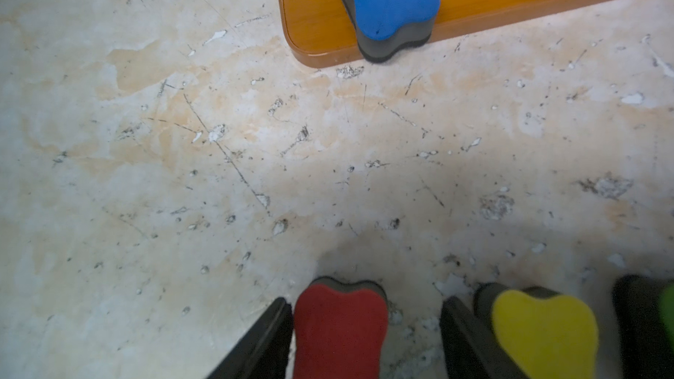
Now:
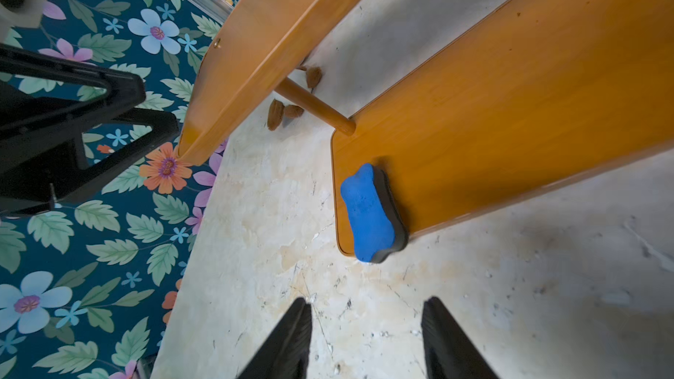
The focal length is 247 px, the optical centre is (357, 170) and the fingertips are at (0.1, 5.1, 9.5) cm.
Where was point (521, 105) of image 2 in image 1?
out of view
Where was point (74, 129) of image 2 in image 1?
out of view
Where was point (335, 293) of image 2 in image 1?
[271, 120]
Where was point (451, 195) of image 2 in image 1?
out of view
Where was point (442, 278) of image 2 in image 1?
[463, 91]
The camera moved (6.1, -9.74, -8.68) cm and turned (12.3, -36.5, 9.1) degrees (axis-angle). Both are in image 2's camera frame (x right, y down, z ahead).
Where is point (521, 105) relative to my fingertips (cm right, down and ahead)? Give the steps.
In image 1: out of view, so can't triangulate
Depth ≈ 15.8 cm
Right of the camera ≈ 10.4 cm
Down from the camera ≈ -3.8 cm
From the fingertips = (right, down, depth) − fingertips = (10.4, -3.8, 15.8) − (0.1, 5.1, 9.5) = (10.3, -8.9, 6.3) cm
Between the fingers? no
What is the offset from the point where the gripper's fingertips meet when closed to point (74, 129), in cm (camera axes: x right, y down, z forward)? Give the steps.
In image 1: out of view, so can't triangulate
Depth ≈ 12.7 cm
Right of the camera ≈ -14.7 cm
Down from the camera ≈ -1.9 cm
From the fingertips = (right, down, depth) − fingertips = (-14.7, -1.9, 12.7) − (0.1, 5.1, 9.5) = (-14.8, -7.0, 3.2) cm
Between the fingers? no
